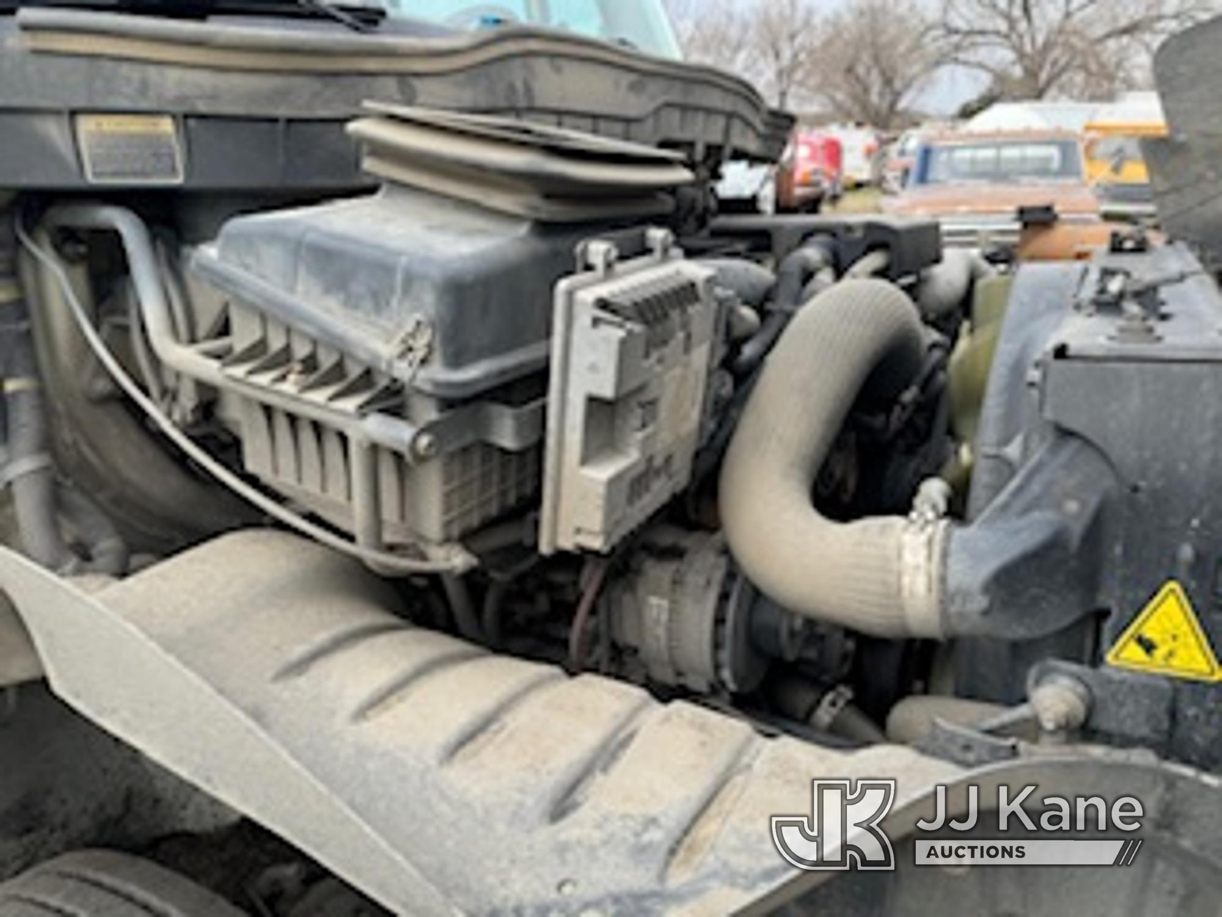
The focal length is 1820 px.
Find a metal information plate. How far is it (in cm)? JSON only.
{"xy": [129, 149], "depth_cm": 262.4}
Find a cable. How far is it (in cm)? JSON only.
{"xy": [210, 461], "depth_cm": 266.1}
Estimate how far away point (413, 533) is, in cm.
257.0
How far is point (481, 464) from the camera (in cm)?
259.6
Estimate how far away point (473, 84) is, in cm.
296.8
